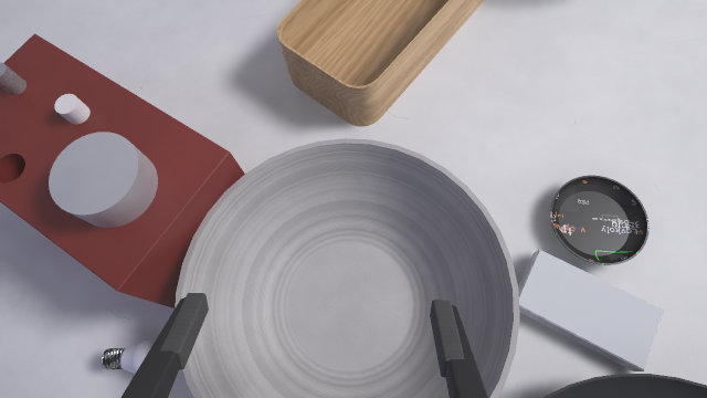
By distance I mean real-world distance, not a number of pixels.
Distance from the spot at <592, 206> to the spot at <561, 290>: 0.064 m
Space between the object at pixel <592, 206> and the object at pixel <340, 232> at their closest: 0.057 m
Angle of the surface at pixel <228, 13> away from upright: 90 deg
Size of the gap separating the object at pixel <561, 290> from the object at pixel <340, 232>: 0.026 m
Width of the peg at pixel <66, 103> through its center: 0.013 m
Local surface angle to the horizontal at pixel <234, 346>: 49 deg
